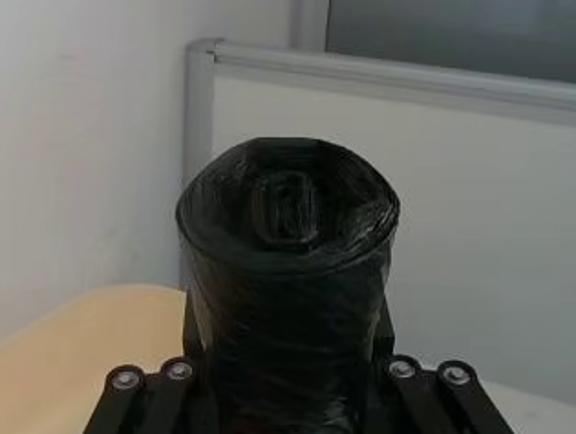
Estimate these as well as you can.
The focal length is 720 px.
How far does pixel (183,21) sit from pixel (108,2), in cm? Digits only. 13.3
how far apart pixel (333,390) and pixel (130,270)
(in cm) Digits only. 62.6
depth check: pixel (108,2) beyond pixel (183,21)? no
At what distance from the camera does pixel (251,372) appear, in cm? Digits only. 15.7
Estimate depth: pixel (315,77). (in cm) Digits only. 73.9
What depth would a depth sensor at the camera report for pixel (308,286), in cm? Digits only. 14.4
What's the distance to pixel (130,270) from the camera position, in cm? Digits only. 75.8
